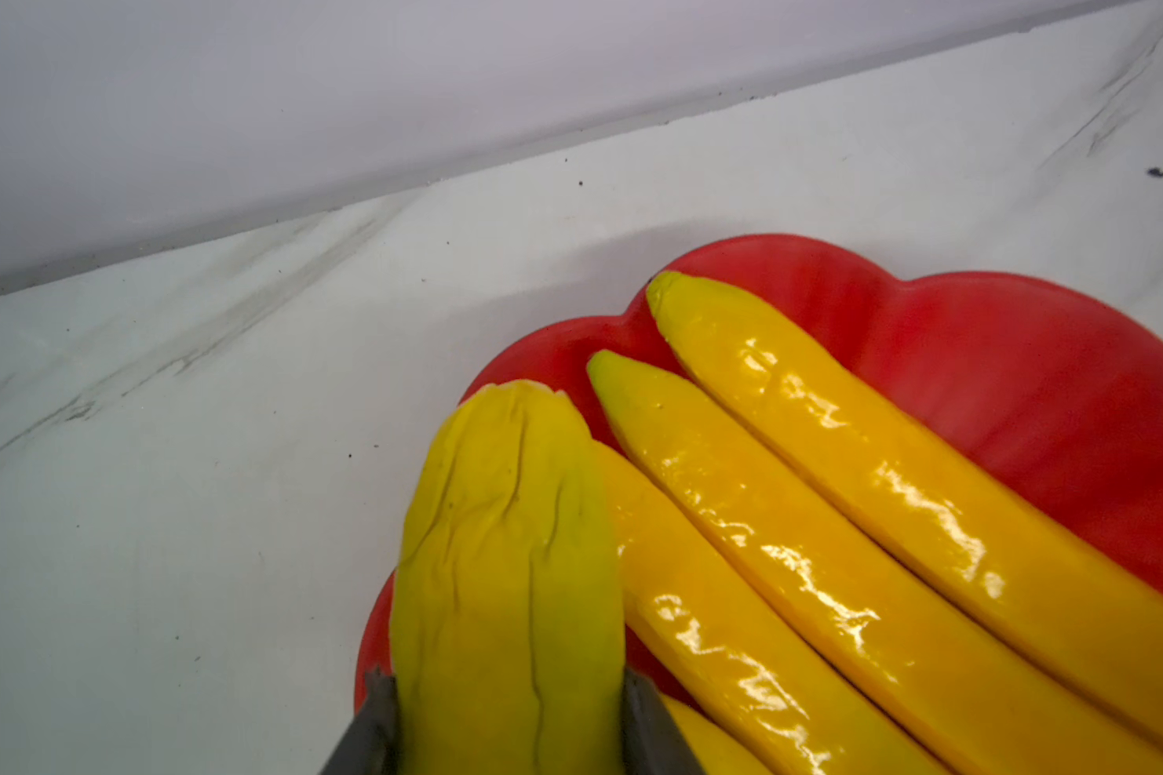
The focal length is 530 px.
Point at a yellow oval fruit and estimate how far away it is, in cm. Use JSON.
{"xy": [509, 594], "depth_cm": 8.8}
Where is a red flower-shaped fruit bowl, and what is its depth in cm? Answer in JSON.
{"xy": [1054, 391], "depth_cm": 15.6}
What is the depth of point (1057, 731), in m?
0.127
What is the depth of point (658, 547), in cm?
15.0
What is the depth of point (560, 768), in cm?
7.9
